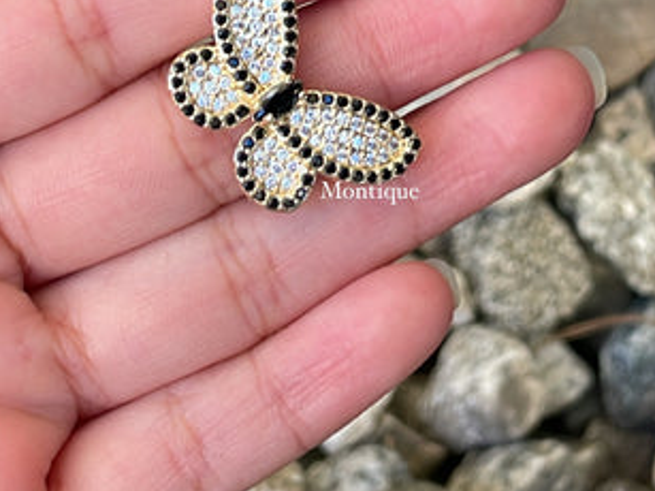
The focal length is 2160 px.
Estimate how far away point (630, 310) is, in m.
0.286
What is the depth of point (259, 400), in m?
0.227
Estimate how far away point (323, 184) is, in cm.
23.5
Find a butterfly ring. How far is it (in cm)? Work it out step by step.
Location: (278, 97)
Edge pixels: (214, 3), (370, 184)
Apparent size = √((370 − 214)² + (184 − 3)²) = 239 px
Actual size ≈ 2.5 cm
Distance = focal length × actual size / apparent size = 2160 × 2.5 / 239 = 22.6 cm
